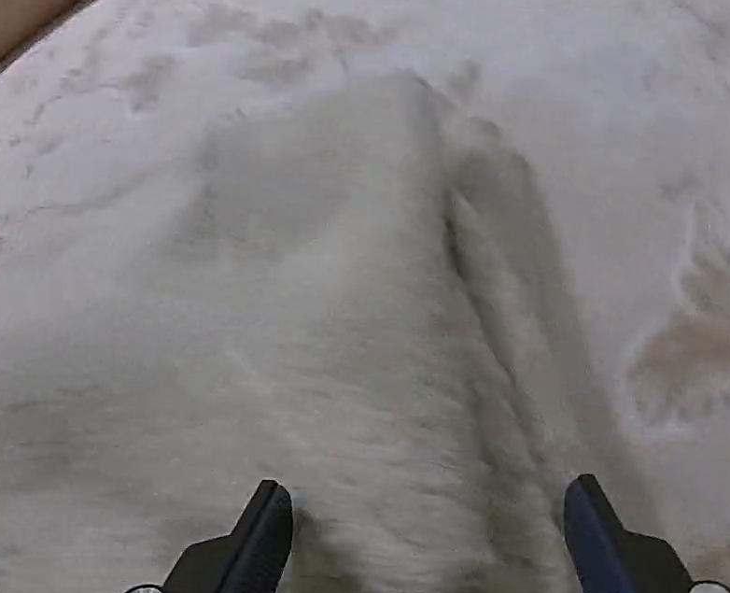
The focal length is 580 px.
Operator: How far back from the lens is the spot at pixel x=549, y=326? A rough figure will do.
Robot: about 7 inches
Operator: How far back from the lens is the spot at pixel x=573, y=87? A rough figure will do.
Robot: about 9 inches
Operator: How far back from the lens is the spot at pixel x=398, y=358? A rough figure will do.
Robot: about 6 inches
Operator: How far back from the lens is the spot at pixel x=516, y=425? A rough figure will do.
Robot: about 6 inches
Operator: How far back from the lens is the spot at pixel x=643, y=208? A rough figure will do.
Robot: about 8 inches
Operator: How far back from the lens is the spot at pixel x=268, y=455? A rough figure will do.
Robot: about 5 inches
